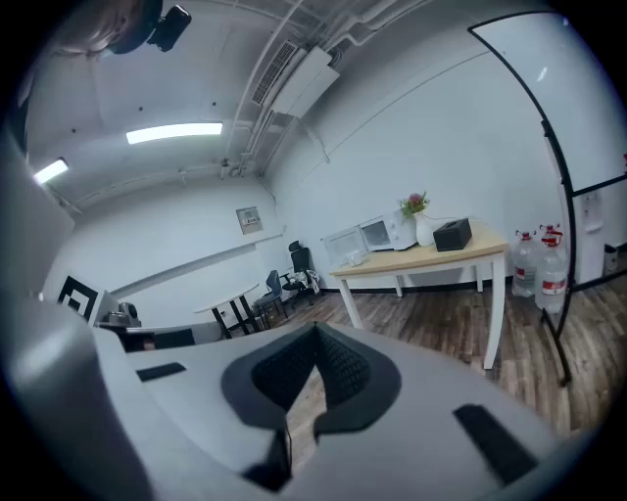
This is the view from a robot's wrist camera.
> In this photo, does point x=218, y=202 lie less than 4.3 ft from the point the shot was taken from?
nope
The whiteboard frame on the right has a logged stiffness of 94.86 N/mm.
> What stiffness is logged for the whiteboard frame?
94.86 N/mm
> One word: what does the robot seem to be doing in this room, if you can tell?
Unclear
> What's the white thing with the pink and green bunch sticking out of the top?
It's a vase with flowers in it.
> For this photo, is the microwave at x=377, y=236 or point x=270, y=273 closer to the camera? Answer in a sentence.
That's the microwave at x=377, y=236.
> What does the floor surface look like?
It has a wood-plank pattern in mixed brown and grey tones.
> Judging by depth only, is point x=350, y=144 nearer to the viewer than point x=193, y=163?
yep
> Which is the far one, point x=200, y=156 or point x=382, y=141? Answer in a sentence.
It would be point x=200, y=156.
